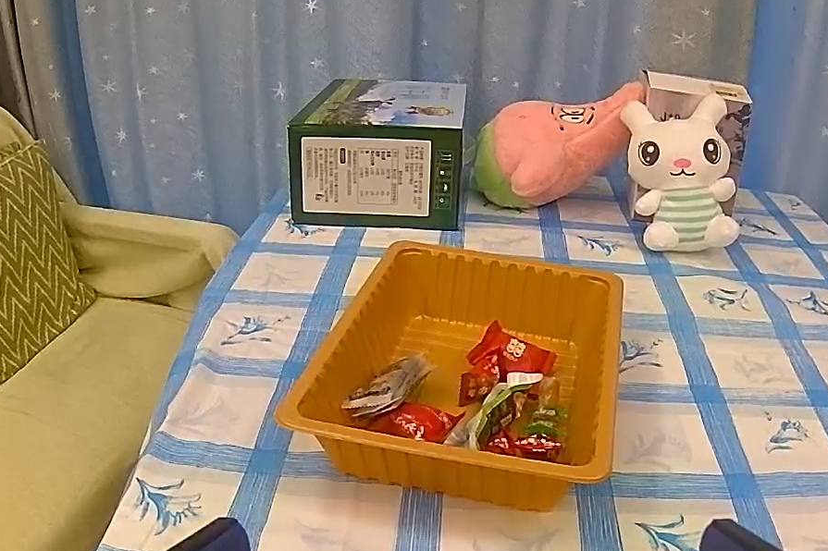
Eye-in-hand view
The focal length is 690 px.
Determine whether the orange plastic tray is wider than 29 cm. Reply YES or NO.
NO

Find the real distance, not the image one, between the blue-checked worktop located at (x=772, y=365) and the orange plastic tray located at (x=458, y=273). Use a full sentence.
A straight line from the blue-checked worktop to the orange plastic tray would be 31.5 cm long.

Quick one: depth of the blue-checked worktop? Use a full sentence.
The blue-checked worktop lies at roughly 62.3 cm from the camera.

